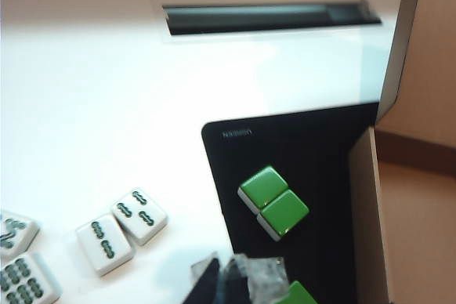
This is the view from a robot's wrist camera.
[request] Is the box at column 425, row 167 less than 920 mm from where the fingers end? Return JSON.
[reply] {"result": true}
